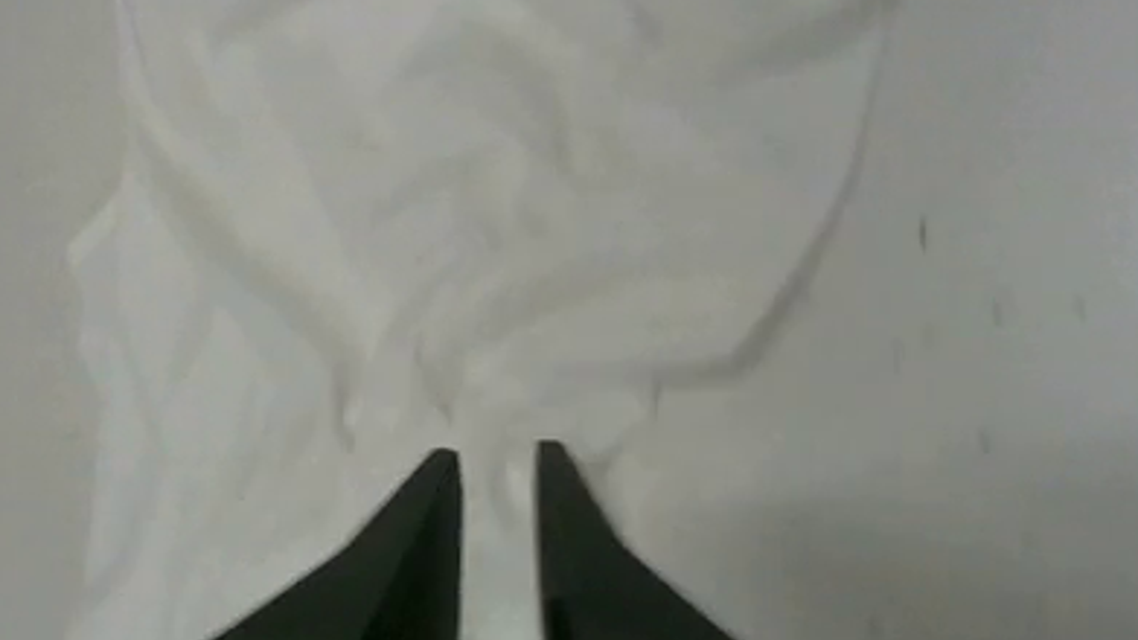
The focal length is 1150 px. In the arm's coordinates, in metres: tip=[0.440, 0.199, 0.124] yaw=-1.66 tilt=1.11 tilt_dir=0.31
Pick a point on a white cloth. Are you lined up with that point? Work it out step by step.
White cloth: pixel (455, 196)
Where the gripper would land if it went straight down: (823, 456)
Error right in the image ≈ -0.094 m
Error up in the image ≈ 0.065 m
Image right, in the arm's axes = (cos(yaw), sin(yaw)) = (cos(-1.66), sin(-1.66)) = (-0.089, -0.996)
Image up, in the arm's axes = (-sin(yaw), cos(yaw)) = (0.996, -0.089)
Move = error right × image right + error up × image up = -0.094 × (-0.089, -0.996) + 0.065 × (0.996, -0.089) = (0.073, 0.088) m
Goal = tip + move = (0.440, 0.199) + (0.073, 0.088) = (0.513, 0.287) m
Length of the move = √(0.073² + 0.088²) = 0.114 m
Lined up (within 0.02 m)? 0.114 ≥ 0.02, so no
